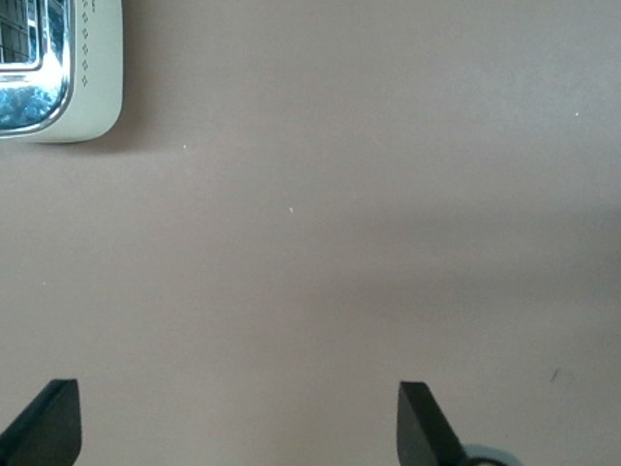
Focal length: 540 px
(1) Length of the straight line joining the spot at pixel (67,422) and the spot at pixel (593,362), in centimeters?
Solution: Estimated: 67.0 cm.
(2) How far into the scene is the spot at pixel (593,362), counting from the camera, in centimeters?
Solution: Estimated at 67.1 cm.
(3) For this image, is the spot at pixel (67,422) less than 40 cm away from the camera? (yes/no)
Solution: yes
